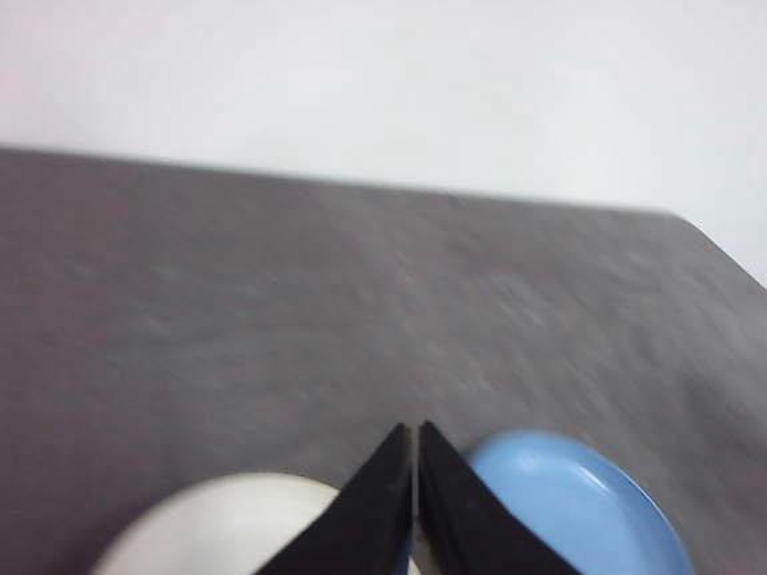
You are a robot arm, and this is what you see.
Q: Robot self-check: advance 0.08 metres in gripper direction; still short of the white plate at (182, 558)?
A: Yes
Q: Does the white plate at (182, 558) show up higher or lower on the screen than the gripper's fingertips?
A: Lower
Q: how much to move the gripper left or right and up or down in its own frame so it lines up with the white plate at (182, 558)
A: Left by 0.146 metres; down by 0.215 metres
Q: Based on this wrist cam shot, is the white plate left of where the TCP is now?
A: Yes
